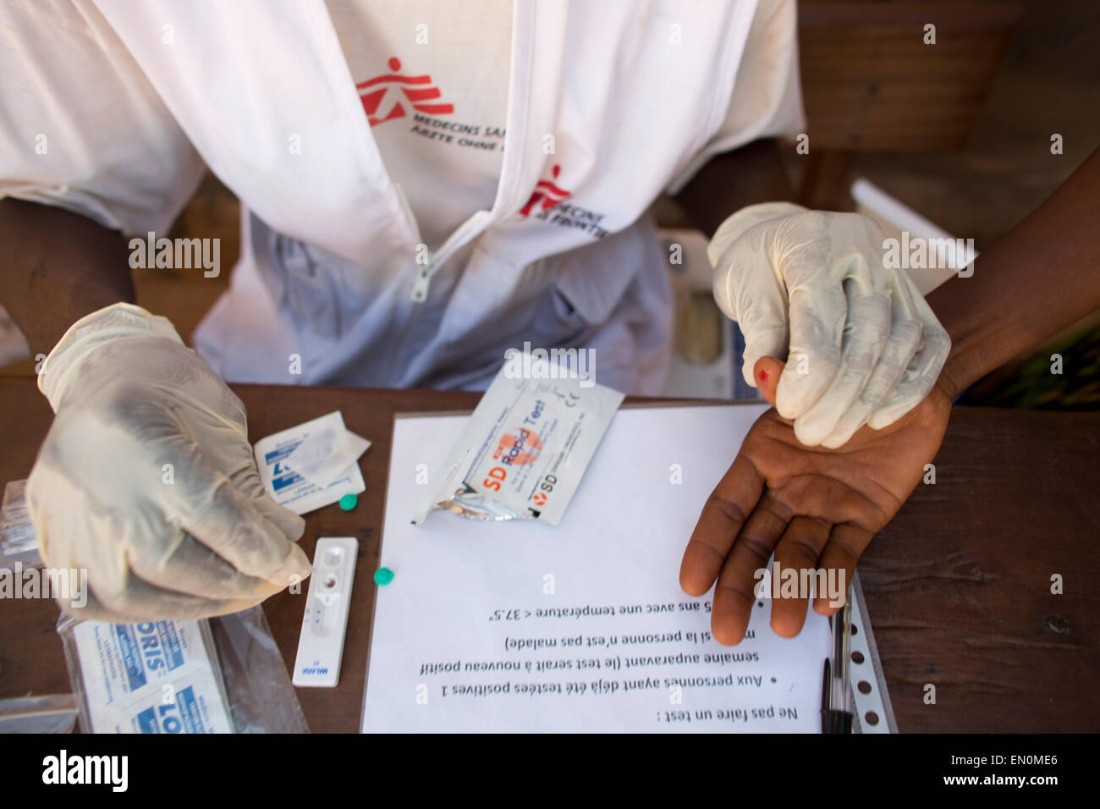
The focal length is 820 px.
What would the rapid test cassette measure tip to tip? Give it in centimeters. Number only.
7.0
Exceeds 10 cm in width: the white paper sheet?
yes
The ballpoint pen — how wide is it in reality? Give it in centimeters. Number only.
1.2
